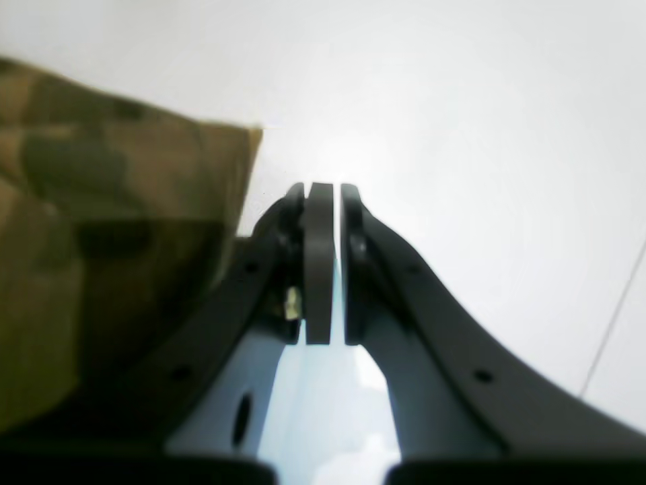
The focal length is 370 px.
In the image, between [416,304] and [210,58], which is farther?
[210,58]

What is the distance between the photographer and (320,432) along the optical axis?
0.135m

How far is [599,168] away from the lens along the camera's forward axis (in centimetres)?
14.2

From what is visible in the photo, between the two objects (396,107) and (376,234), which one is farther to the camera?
(396,107)

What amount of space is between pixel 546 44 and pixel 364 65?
7.0cm

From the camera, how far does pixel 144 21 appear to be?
0.381 feet

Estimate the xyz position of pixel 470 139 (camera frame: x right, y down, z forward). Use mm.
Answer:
(54, -38, 134)

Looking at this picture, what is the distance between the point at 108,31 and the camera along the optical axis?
115 mm

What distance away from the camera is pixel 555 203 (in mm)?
140

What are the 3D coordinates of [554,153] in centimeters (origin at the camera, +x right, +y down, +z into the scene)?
(8.8, -3.4, 13.9)

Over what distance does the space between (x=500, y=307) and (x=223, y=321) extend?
11.3cm

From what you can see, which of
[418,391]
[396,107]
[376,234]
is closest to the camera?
[418,391]

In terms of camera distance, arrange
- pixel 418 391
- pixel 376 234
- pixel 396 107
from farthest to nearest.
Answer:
pixel 396 107
pixel 376 234
pixel 418 391

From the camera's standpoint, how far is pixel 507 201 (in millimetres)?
138

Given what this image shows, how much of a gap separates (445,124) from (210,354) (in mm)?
113

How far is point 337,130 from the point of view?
0.417 feet

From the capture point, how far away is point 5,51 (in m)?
0.112

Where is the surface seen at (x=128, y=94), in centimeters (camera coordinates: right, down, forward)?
(-6.1, -4.7, 11.8)

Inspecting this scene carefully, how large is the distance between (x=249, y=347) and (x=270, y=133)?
0.078 meters

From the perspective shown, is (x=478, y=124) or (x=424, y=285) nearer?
(x=424, y=285)

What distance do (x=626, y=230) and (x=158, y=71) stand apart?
183 mm

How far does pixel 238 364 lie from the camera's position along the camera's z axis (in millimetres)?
65
